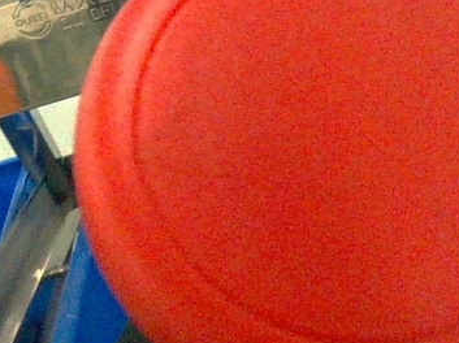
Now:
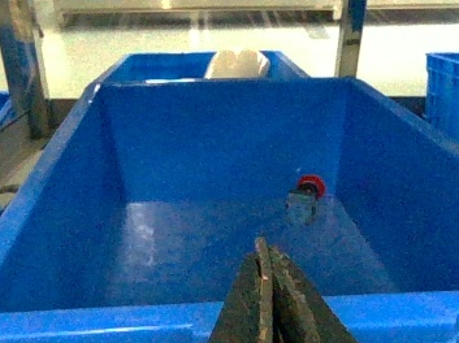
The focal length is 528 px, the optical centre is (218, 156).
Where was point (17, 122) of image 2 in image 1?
[37, 193]
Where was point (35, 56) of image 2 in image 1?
[33, 119]
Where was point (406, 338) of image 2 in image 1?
out of view
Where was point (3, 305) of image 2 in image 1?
out of view
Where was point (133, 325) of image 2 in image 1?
out of view
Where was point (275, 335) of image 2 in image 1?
on the gripper
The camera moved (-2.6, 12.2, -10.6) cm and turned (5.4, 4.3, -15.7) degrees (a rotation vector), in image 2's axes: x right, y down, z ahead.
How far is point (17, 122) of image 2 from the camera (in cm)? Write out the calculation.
Same point in image 1: (37, 193)
Lens distortion: small
Without the rotation = (37, 193) rotated by (-5.4, -4.3, 15.7) degrees = (-20, 187)
Parallax in y = 187 - 122 = 65 px
Pixels from centre = 187 - 156 = 31 px
Depth = (focal length · move down - pixels from centre · move ahead) / parallax = (528 · 12.2 - 31 · (-10.6)) / 65 = (6441.6 - (-328.6)) / 65 = 6770.2 / 65 = 104.2 cm
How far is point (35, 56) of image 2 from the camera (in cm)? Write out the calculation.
Same point in image 1: (33, 119)
Lens distortion: small
Without the rotation = (33, 119) rotated by (-5.4, -4.3, 15.7) degrees = (0, 113)
Parallax in y = 113 - 56 = 57 px
Pixels from centre = 113 - 156 = -43 px
Depth = (focal length · move down - pixels from centre · move ahead) / parallax = (528 · 12.2 - (-43) · (-10.6)) / 57 = (6441.6 - 455.8) / 57 = 5985.8 / 57 = 105.0 cm
